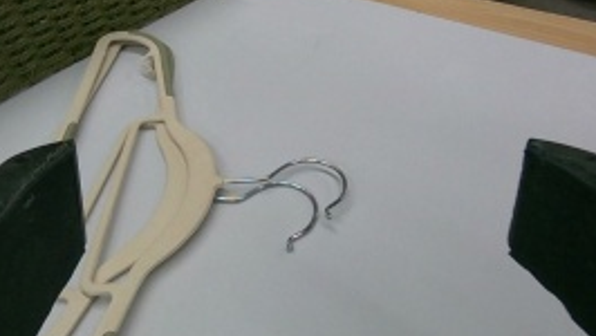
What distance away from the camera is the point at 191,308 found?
0.258m

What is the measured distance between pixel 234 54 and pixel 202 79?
0.144 ft

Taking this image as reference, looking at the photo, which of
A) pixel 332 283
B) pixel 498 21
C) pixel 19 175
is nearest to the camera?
pixel 19 175

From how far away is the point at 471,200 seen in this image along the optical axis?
0.984 feet

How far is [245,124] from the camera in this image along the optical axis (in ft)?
1.200

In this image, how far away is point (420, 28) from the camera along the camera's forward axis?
1.468ft

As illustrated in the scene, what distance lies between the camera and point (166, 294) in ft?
0.865

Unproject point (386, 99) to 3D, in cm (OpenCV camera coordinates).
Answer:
(6.6, -5.2, 37.5)

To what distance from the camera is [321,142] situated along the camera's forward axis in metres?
0.345

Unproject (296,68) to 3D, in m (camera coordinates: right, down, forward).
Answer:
(-0.002, -0.086, 0.414)

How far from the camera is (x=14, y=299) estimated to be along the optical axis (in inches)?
2.70

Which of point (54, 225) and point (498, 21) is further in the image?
point (498, 21)

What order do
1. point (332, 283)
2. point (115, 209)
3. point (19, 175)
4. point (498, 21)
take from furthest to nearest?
point (498, 21) > point (115, 209) > point (332, 283) > point (19, 175)

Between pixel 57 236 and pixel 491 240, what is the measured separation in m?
0.247

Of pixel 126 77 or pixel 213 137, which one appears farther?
pixel 126 77

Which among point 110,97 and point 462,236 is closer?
point 462,236

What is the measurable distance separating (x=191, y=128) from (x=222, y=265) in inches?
5.10

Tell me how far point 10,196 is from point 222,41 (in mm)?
411

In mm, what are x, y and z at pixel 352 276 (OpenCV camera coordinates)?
(28, 57, 267)

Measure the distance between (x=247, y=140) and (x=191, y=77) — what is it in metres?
0.104

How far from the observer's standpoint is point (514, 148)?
32.8cm

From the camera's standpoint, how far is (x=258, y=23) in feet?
1.574

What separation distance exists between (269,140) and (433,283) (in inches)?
5.84
